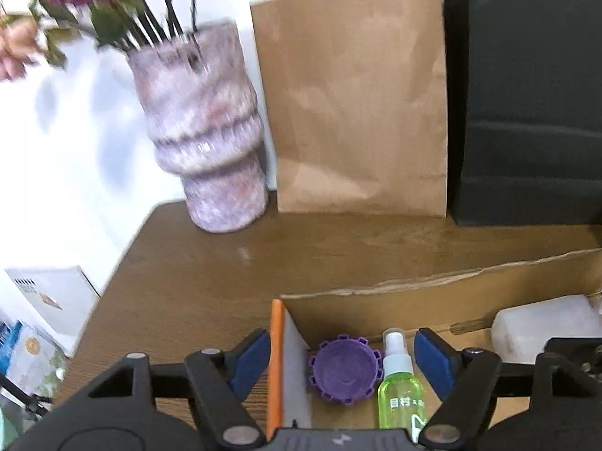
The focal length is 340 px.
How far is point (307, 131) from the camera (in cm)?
37.3
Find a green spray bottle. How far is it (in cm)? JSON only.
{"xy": [398, 397], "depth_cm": 21.3}
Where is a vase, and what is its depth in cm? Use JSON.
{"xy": [202, 137], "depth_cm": 31.4}
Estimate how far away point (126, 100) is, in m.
0.393
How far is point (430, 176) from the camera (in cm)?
37.1
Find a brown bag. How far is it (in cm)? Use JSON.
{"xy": [359, 105], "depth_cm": 34.0}
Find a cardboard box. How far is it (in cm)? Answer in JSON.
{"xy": [437, 286], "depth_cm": 24.2}
